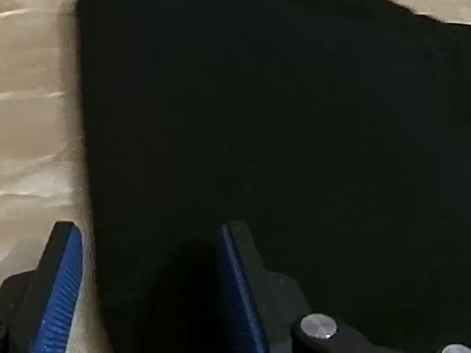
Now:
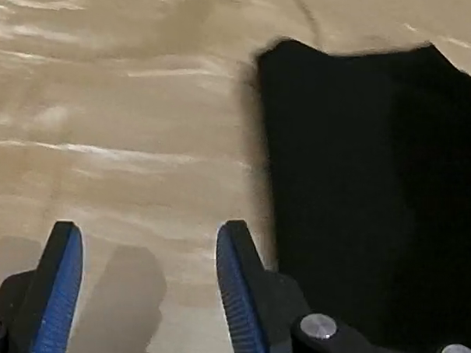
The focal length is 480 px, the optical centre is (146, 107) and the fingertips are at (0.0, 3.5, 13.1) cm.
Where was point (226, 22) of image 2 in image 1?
out of view
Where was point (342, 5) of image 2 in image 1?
out of view
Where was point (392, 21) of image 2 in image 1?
out of view
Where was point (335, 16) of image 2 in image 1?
out of view
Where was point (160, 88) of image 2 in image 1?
out of view
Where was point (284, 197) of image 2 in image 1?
[100, 119]
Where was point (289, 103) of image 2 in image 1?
[105, 24]
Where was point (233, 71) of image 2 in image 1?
[54, 6]
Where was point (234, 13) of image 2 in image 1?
out of view
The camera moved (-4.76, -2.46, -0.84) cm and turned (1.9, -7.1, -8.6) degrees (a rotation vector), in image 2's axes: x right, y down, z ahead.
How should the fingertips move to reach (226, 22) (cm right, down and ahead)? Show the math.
Same point in image 1: out of view, so can't triangulate
Depth ≈ 25.1 cm
Right of the camera = (x − centre x) × depth / focal length = (226 − 146) × 25.1 / 480 = 4.2 cm
Down from the camera = (y − centre y) × depth / focal length = (22 − 107) × 25.1 / 480 = -4.4 cm
From the fingertips = (right, down, depth) − fingertips = (4.2, -4.4, 25.1) − (0.0, 3.5, 13.1) = (4.2, -7.9, 12.0) cm
If I closed now, would that point be between the fingertips? no
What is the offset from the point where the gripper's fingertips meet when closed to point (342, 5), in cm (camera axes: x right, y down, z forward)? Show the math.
Same point in image 1: out of view, so can't triangulate
Depth ≈ 29.6 cm
Right of the camera ≈ 13.0 cm
Down from the camera ≈ -6.8 cm
From the fingertips = (right, down, depth) − fingertips = (13.0, -6.8, 29.6) − (0.0, 3.5, 13.1) = (13.0, -10.3, 16.5) cm
If I closed now, would that point be between the fingertips? no
